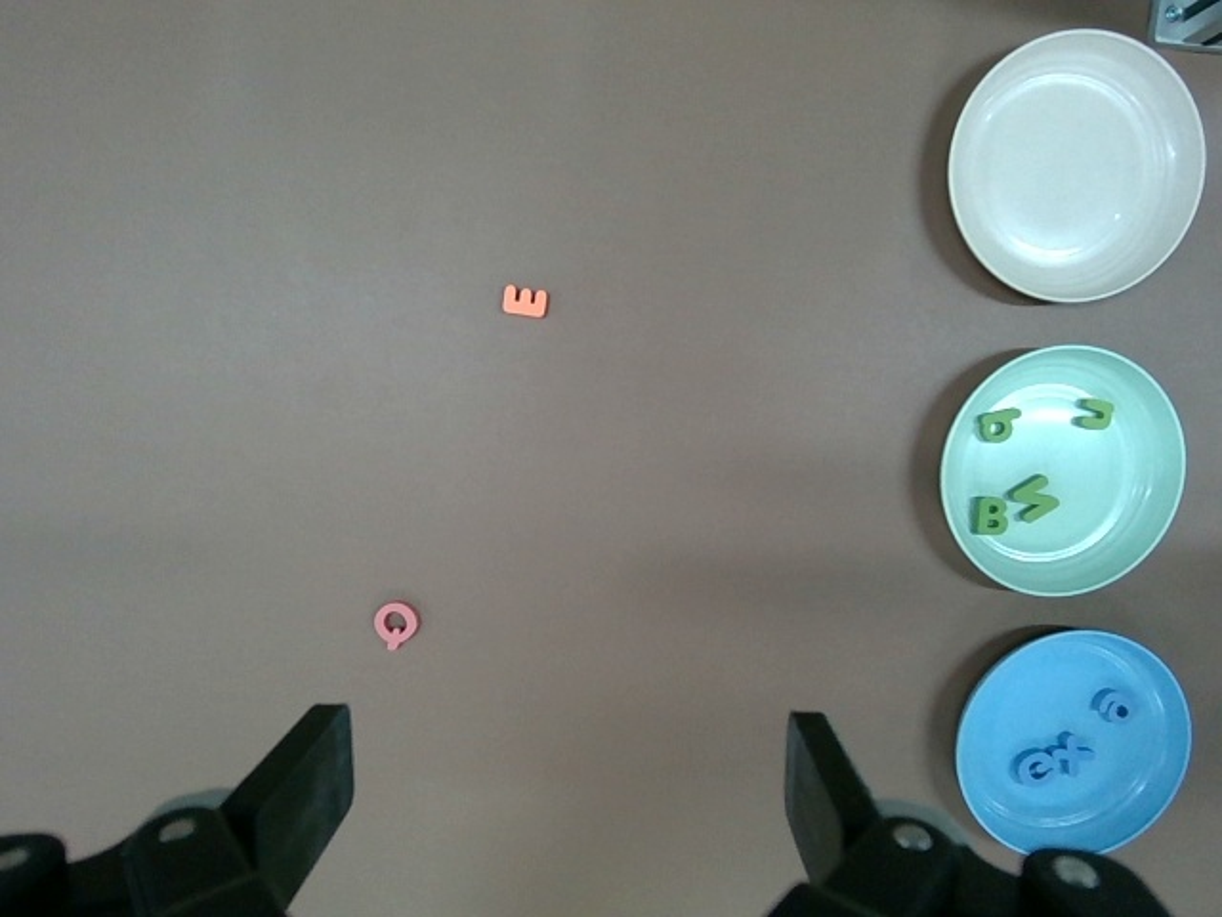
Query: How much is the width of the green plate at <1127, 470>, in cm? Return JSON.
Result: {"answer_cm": 19.7}
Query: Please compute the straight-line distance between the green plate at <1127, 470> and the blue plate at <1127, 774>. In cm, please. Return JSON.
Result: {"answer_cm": 26.2}
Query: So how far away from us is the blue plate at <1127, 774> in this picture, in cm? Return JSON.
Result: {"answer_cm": 62.5}
